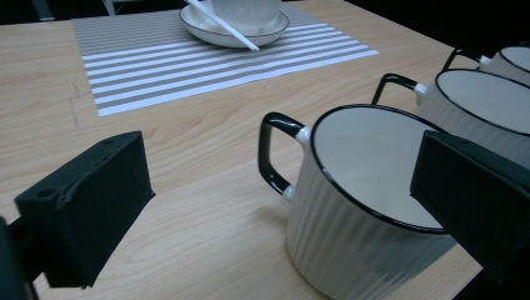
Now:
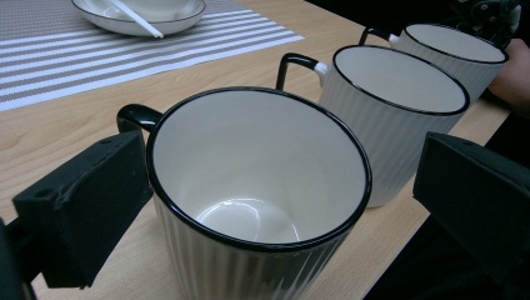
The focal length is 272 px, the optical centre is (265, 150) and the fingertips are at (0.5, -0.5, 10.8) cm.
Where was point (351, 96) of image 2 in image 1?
[456, 117]
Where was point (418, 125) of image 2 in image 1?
[522, 146]
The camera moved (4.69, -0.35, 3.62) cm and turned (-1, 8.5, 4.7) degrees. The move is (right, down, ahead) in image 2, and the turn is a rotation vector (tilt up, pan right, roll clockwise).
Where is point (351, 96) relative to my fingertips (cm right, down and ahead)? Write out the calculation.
Match in image 1: (456, 117)
Lens distortion: small
Corrected for the turn = (456, 117) rotated by (1, -8.5, -4.7) degrees = (398, 102)
Shift in x = 398 - 351 = 47 px
Pixels from centre = 398 - 265 = 133 px
Depth = (focal length × move right - pixels from centre × move ahead) / shift = (272 × 4.69 - 133 × 3.62) / 47 = (1275.68 - 481.46) / 47 = 794.22 / 47 = 16.9 cm
Right of the camera = (x - centre x) × depth / focal length = (351 - 265) × 16.9 / 272 = 5.3 cm
Down from the camera = (y - centre y) × depth / focal length = (96 - 150) × 16.9 / 272 = -3.4 cm
From the fingertips = (right, down, depth) - fingertips = (5.3, -3.4, 16.9) - (0.5, -0.5, 10.8) = (4.8, -2.9, 6.1) cm
Would the fingertips close on that exact spot? no
